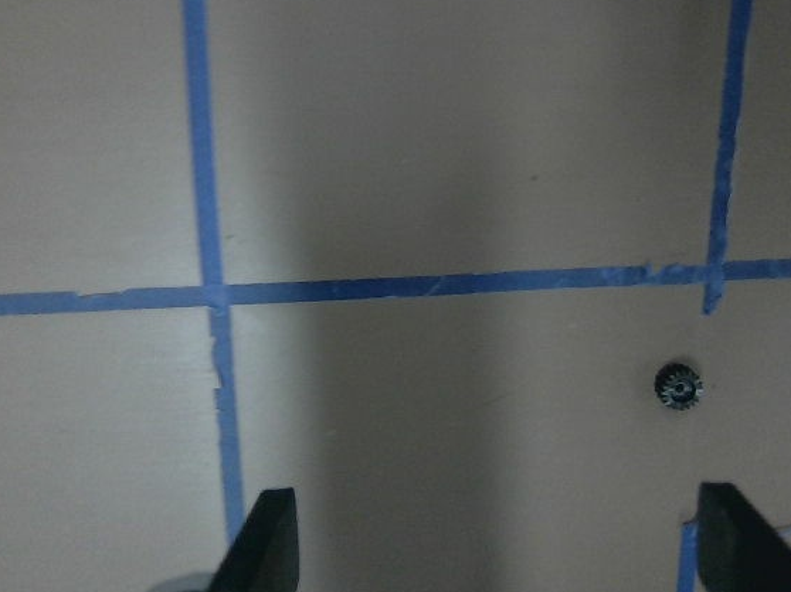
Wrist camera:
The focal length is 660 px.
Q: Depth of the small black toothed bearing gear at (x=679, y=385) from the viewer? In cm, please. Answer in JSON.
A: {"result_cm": 33.7}
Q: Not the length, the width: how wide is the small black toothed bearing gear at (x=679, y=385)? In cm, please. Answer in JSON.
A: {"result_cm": 2.5}
